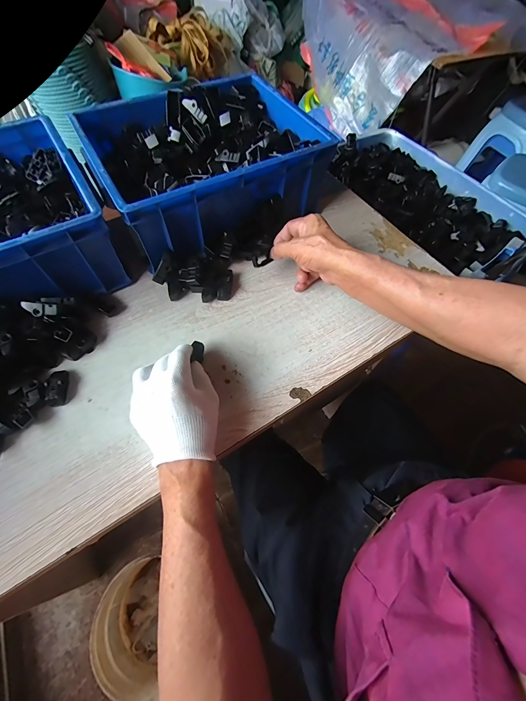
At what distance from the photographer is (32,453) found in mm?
336

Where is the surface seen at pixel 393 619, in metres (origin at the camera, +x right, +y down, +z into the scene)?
(0.100, 0.206, 0.223)

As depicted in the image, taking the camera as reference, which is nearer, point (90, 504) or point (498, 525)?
point (498, 525)

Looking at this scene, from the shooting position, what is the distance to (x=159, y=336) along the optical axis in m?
0.42

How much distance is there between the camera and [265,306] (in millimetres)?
449

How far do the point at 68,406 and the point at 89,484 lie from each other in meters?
0.10

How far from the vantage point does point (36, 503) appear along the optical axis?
0.31 m

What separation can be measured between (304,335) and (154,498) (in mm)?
280

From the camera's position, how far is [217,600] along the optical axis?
25.3cm

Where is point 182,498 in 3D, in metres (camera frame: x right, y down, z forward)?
(-0.077, 0.143, 0.280)

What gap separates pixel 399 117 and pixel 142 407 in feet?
7.26

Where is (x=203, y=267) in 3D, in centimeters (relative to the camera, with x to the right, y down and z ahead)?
(-9.1, -12.9, 44.8)

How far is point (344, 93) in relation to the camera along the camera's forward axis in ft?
3.88

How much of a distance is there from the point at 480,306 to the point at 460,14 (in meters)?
1.46

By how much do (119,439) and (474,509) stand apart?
0.38 metres

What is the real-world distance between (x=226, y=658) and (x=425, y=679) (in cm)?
14.7

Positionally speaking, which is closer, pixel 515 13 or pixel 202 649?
pixel 202 649

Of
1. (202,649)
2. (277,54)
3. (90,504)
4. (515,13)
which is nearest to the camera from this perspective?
(202,649)

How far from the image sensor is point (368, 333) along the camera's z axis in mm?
430

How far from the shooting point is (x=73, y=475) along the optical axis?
1.071ft

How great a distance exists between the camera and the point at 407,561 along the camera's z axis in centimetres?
26.4

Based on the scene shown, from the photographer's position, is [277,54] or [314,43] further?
[277,54]

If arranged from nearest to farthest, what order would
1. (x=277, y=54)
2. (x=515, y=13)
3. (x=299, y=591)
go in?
(x=299, y=591) → (x=515, y=13) → (x=277, y=54)
